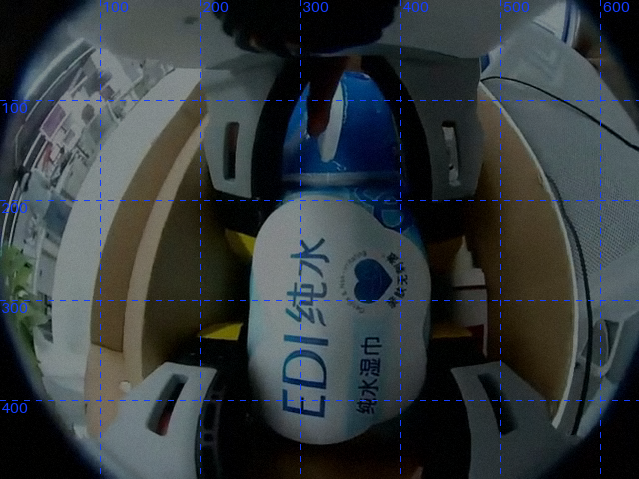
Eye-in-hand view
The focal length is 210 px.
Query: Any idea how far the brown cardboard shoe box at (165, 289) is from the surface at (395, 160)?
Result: 13.1 centimetres
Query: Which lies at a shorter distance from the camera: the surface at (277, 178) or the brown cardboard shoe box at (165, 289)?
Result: the brown cardboard shoe box at (165, 289)
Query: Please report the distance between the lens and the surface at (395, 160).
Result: 11.3 centimetres
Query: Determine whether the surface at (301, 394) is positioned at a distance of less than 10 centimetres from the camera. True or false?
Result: true
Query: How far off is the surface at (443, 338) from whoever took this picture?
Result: 7.6 centimetres
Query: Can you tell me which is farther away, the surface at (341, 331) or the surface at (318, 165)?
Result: the surface at (318, 165)
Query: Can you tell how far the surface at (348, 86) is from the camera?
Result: 13.0 centimetres
